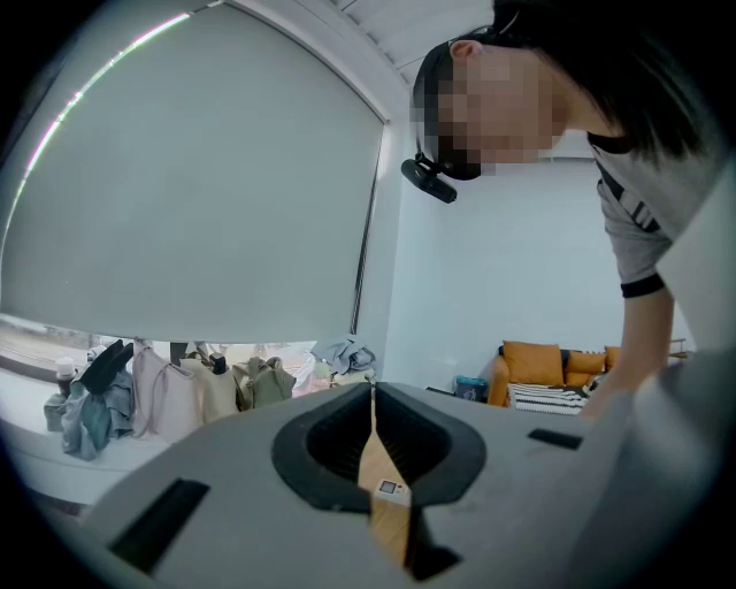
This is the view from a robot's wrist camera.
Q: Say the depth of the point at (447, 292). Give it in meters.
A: The point at (447, 292) sits about 1.755 meters away.
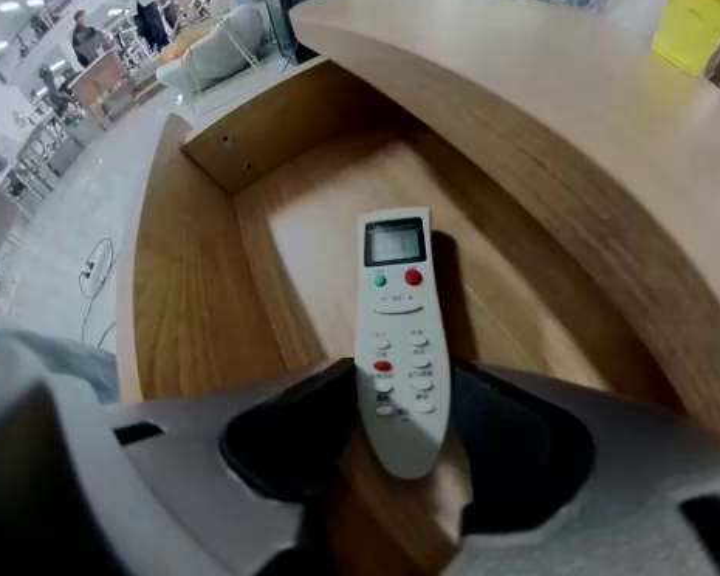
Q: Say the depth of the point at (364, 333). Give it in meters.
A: The point at (364, 333) sits about 0.107 meters away.
